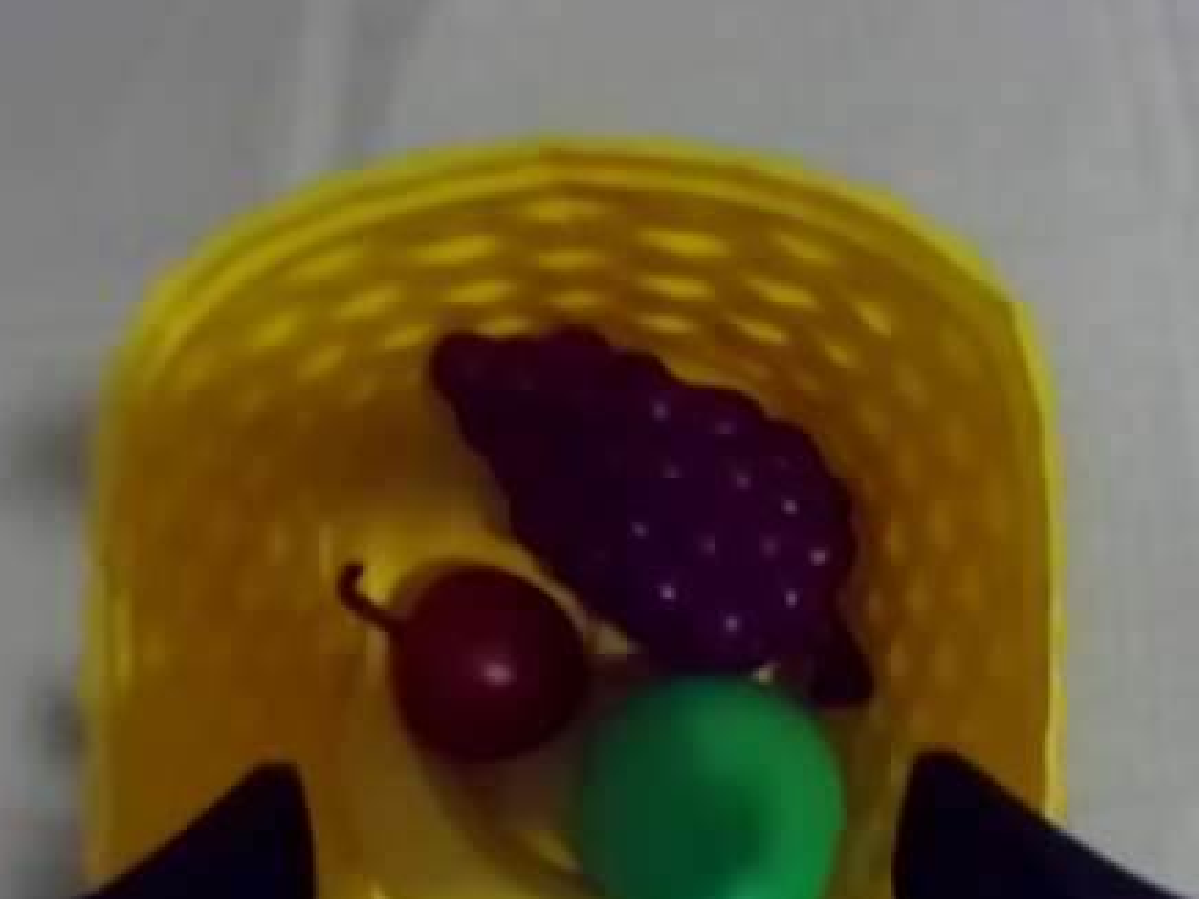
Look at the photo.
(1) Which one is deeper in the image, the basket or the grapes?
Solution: It's the grapes.
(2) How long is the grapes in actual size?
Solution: It measures roughly 5.1 inches.
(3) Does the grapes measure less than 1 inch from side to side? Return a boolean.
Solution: false
